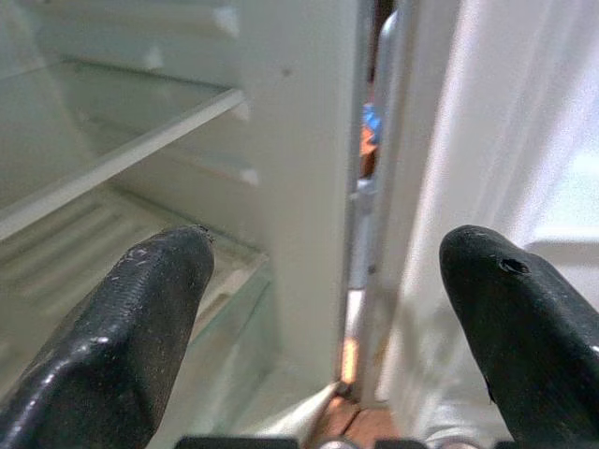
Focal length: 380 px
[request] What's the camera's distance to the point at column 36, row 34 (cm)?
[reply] 37.7 centimetres
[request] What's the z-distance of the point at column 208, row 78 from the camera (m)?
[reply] 0.306 metres
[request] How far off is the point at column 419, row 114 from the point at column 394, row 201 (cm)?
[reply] 7.6 centimetres
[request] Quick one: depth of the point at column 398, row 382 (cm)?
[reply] 44.8 centimetres
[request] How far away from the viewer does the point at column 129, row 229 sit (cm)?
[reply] 41.0 centimetres
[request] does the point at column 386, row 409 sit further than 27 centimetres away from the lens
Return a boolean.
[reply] true
